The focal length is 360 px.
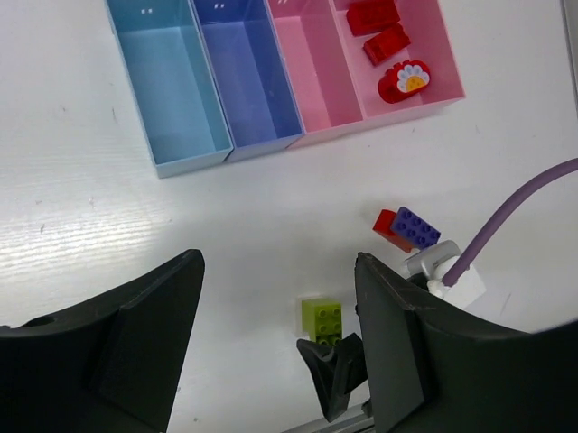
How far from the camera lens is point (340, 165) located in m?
0.452

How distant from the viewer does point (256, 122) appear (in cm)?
41.6

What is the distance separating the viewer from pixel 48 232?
34.4 cm

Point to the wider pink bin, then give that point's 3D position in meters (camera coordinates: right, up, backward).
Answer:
(433, 37), at (0.183, 0.232, -0.447)

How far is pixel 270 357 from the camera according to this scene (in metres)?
0.410

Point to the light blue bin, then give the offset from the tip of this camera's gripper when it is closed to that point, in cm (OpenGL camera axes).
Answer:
(167, 90), offset (-12.6, 15.7, -23.5)

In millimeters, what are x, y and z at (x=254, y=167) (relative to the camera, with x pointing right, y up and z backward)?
(-41, 61, -414)

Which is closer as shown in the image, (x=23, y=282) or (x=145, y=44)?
(x=23, y=282)

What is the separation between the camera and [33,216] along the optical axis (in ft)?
1.116

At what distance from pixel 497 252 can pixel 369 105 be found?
29.6 centimetres

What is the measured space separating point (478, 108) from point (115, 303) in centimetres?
58.7

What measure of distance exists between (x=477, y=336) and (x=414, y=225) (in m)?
0.384

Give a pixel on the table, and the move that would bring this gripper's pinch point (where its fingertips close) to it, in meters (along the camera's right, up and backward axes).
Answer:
(91, 234), offset (-0.193, 0.001, -0.207)

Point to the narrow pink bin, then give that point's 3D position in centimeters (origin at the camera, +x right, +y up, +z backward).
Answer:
(312,73), at (2.9, 18.3, -44.3)

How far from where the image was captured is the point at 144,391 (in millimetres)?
90

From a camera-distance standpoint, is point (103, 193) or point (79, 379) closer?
point (79, 379)

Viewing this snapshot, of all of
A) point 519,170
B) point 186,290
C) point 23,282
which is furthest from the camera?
point 519,170

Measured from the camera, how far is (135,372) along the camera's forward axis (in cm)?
8.3

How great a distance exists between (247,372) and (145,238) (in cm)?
18.6

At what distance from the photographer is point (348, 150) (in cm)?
45.6

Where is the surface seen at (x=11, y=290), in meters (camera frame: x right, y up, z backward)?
(-0.262, -0.067, -0.331)
